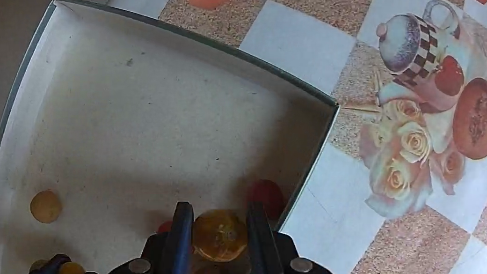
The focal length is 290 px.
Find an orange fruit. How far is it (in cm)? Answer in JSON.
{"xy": [218, 232], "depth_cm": 11.9}
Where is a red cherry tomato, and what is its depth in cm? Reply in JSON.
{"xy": [265, 192], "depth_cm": 14.5}
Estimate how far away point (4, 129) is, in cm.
18.6
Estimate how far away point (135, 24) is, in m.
0.166
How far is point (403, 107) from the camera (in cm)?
14.1
